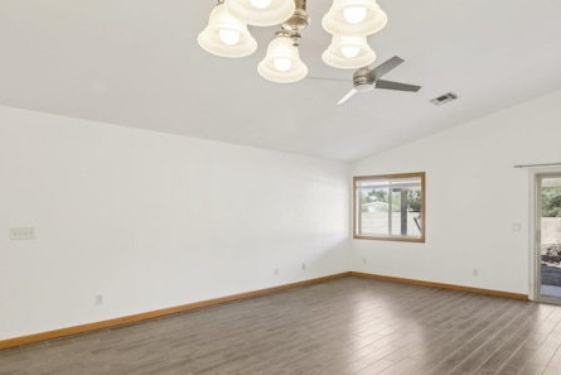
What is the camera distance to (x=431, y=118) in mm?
5905

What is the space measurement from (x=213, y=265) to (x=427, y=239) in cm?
411

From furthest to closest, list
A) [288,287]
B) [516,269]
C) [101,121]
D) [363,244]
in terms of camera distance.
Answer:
[363,244] → [288,287] → [516,269] → [101,121]

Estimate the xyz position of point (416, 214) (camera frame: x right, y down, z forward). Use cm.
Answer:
(284, 56, 713)

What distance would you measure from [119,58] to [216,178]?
2.57 meters

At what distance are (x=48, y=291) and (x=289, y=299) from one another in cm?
332

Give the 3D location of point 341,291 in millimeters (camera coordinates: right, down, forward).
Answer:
(1147, 1945, 6456)

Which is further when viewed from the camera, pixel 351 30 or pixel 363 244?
pixel 363 244

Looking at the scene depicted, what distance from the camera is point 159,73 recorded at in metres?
3.83

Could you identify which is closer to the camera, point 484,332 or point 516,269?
point 484,332

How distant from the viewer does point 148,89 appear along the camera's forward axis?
4.09m

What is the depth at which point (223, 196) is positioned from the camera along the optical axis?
5.89 metres

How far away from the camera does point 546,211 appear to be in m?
5.42

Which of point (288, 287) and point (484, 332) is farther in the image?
point (288, 287)

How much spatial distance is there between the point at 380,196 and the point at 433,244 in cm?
170

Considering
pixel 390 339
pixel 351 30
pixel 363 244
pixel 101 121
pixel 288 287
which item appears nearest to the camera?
pixel 351 30

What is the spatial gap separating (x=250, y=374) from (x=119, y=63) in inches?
123

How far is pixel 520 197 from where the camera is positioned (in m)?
5.60

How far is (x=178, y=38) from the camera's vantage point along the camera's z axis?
10.8ft

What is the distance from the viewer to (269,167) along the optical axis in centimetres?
658

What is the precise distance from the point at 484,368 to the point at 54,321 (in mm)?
4646

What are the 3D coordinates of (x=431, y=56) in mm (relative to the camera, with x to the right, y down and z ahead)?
(1675, -1429, 3905)

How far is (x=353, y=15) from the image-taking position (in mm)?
1735
